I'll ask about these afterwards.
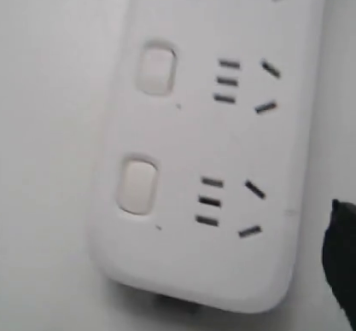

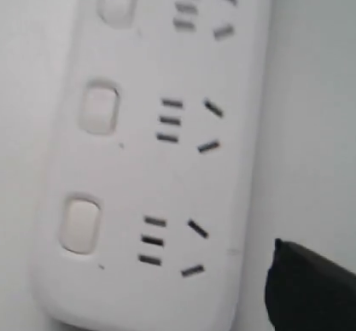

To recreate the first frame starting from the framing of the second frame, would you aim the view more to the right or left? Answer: Left.
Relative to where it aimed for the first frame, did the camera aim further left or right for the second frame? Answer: Right.
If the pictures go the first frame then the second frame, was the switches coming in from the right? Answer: Yes.
